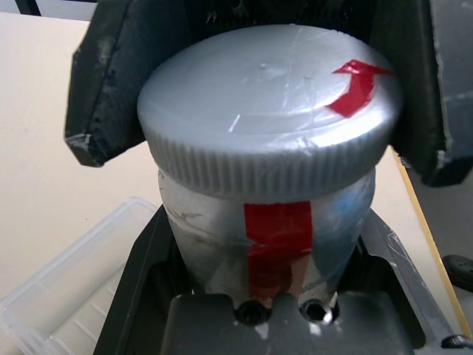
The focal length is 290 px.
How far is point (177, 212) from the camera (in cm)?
7.1
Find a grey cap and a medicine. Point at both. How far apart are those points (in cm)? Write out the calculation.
Grey cap: at (279, 112), depth ≈ 5.4 cm
Medicine: at (268, 121), depth ≈ 5.3 cm
Gap in the image plane ≈ 0.3 cm
Depth gap = 5.4 - 5.3 = 0.1 cm
Straight-line distance = √(gap in the image plane² + depth gap²) = √(0.3² + 0.1²) = 0.3 cm
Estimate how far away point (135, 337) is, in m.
0.067
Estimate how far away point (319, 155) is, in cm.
4.8
